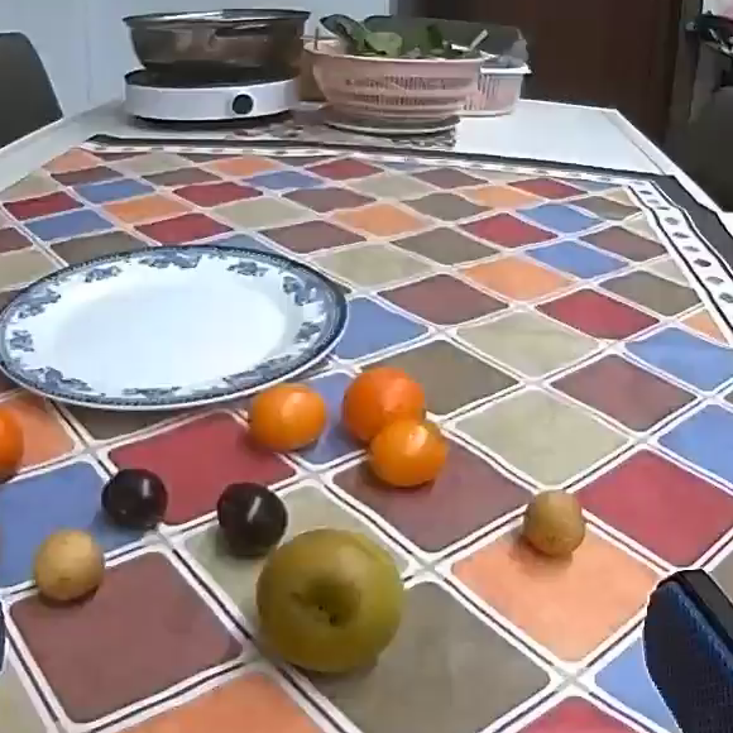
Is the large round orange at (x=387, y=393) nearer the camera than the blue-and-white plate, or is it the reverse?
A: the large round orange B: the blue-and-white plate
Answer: A
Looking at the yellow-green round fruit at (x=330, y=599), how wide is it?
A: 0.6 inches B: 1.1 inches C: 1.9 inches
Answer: C
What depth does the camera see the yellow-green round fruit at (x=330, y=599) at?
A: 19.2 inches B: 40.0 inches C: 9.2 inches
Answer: C
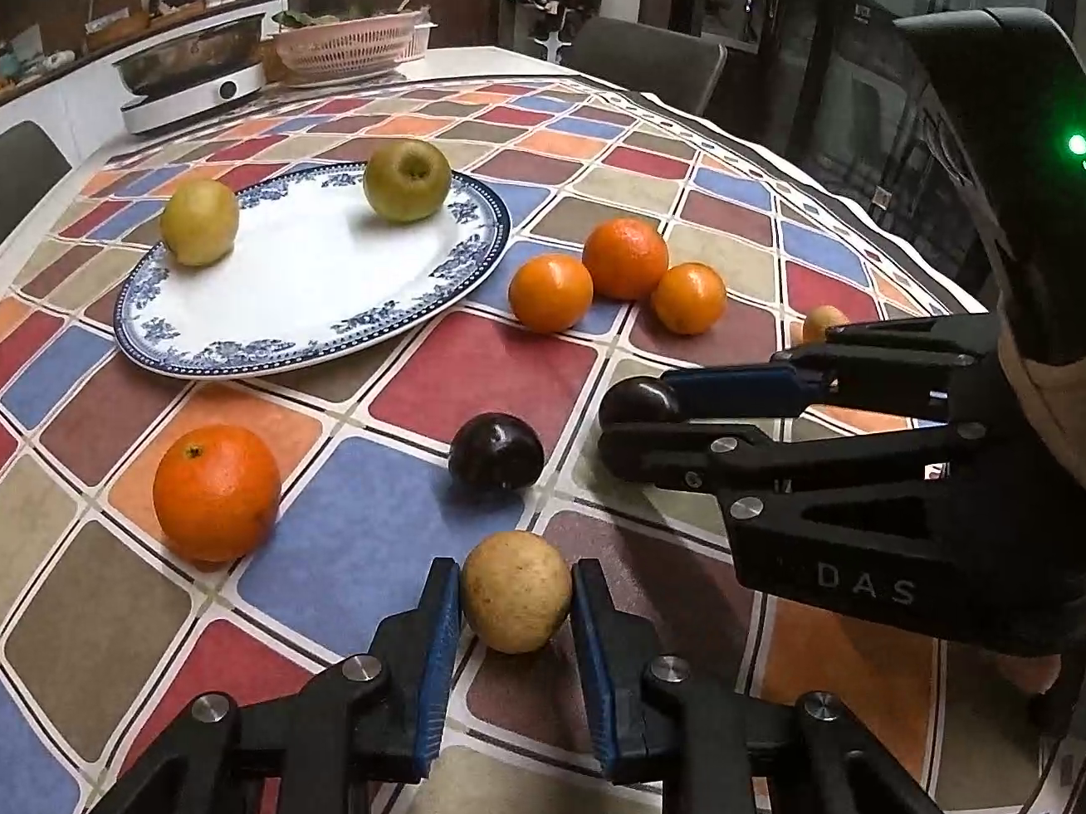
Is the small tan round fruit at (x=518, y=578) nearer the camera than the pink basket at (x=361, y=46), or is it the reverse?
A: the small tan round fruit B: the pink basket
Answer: A
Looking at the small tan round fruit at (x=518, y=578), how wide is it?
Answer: 0.9 inches
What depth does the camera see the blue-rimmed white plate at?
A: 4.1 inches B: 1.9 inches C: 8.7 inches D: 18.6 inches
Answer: C
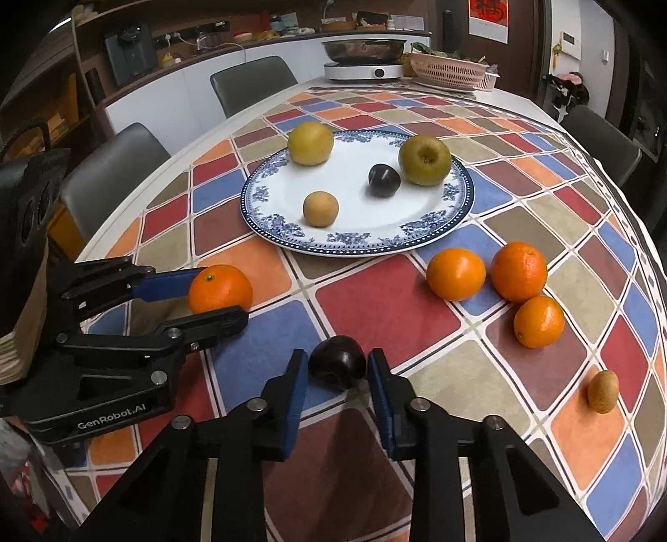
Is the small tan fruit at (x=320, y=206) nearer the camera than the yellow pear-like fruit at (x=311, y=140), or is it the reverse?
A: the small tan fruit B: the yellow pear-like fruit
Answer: A
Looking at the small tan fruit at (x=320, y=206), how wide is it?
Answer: 1.0 inches
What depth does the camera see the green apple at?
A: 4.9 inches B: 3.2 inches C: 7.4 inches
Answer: C
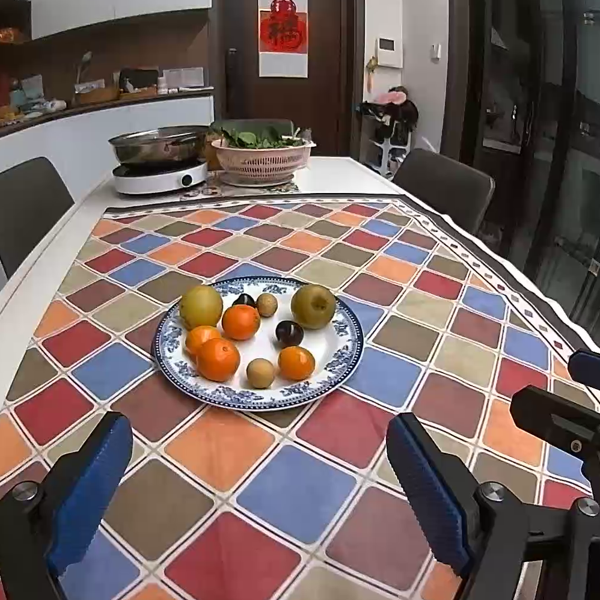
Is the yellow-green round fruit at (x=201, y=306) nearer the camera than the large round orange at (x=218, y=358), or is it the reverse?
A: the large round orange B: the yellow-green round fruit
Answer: A
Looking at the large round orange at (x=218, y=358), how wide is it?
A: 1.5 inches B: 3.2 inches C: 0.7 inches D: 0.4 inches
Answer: A
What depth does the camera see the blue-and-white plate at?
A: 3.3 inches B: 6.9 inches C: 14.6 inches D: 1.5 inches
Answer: C
